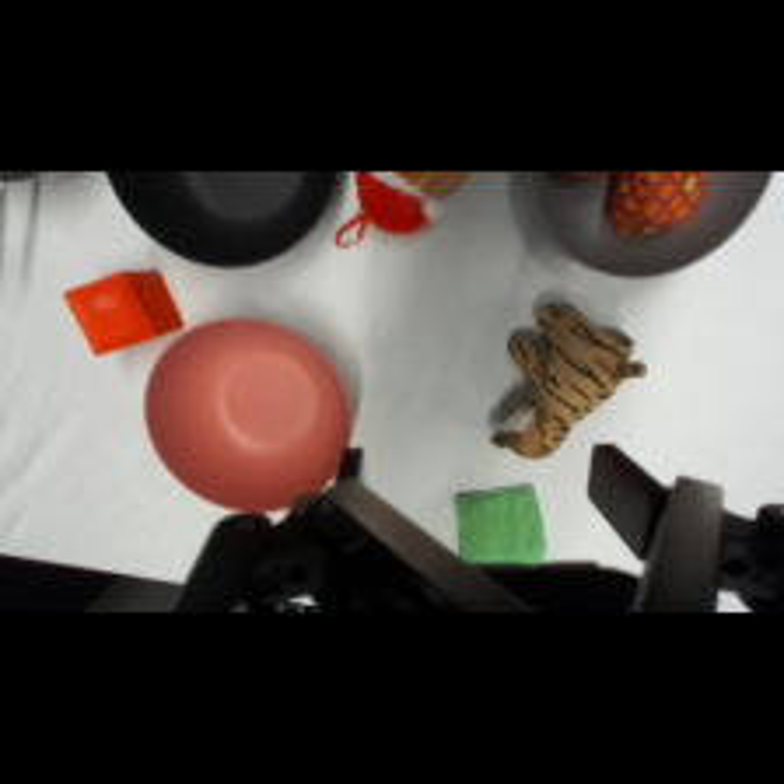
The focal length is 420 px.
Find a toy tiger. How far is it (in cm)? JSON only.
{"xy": [565, 376], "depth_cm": 33.7}
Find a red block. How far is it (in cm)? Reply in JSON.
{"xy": [124, 309], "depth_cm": 34.4}
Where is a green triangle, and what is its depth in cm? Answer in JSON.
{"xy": [502, 523], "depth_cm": 41.0}
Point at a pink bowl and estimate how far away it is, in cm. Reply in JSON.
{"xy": [246, 414], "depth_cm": 41.3}
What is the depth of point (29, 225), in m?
0.37
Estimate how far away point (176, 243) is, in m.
0.33
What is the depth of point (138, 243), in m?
0.38
